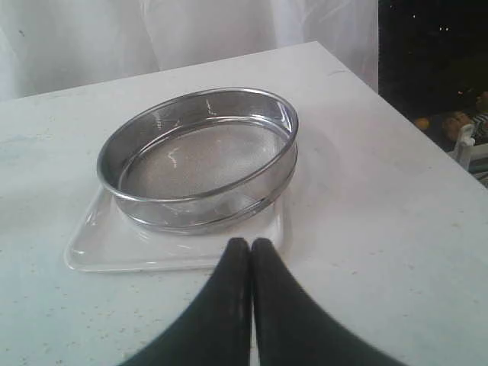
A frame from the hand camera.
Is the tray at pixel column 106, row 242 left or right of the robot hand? I'd say left.
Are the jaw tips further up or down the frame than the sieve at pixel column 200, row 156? In the frame, the jaw tips appear further down.
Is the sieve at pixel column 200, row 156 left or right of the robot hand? I'd say left.
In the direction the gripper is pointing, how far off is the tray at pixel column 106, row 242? 8.4 in from the fingertips.
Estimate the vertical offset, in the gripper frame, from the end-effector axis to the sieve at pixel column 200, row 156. It's 2.8 in down.
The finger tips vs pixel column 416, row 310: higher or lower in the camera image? In the camera image, the finger tips appear higher than pixel column 416, row 310.
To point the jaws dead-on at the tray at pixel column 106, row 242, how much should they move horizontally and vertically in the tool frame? It's 5.1 in left and 4.7 in down.
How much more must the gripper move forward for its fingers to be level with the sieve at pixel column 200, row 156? The sieve at pixel column 200, row 156 is 12.7 in ahead.
